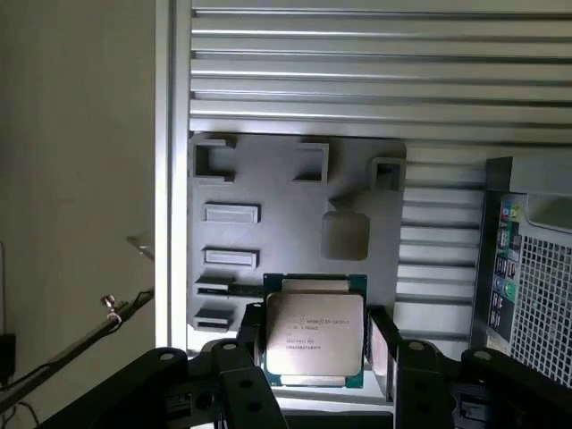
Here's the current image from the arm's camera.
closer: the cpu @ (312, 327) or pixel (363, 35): The cpu @ (312, 327).
